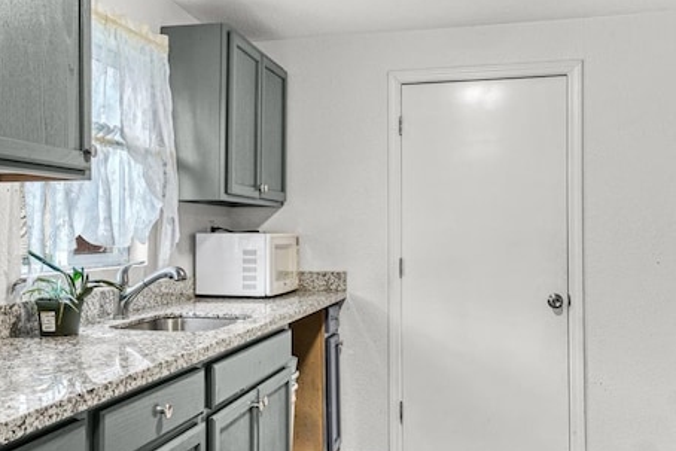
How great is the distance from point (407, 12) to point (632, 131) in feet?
3.84

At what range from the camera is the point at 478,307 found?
3.57m

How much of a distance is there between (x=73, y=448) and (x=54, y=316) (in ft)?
2.56

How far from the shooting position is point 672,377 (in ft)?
11.1

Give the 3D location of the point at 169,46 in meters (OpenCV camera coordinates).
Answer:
(-0.70, -0.73, 2.98)

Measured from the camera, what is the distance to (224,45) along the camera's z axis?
9.74 ft

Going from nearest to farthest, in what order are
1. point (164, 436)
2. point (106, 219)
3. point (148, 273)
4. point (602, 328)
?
point (164, 436), point (106, 219), point (148, 273), point (602, 328)

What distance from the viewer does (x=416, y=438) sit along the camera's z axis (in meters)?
3.63

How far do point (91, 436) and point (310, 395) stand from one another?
6.73ft

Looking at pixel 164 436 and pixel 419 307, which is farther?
pixel 419 307

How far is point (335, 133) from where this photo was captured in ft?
12.3

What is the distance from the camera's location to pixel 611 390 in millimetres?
3433

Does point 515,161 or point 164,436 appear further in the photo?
point 515,161

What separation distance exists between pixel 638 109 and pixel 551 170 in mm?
460

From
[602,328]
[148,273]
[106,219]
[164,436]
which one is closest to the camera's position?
[164,436]

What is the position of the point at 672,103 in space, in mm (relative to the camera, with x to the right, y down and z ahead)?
(1511, -551, 3415)

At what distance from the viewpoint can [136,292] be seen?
8.07ft

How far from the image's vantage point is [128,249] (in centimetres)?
281

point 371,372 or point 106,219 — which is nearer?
point 106,219

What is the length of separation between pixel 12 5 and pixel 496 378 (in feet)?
9.07

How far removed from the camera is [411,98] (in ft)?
12.1

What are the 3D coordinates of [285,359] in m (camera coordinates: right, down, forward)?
(-0.19, 0.49, 2.64)

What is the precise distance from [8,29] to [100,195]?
0.96 m
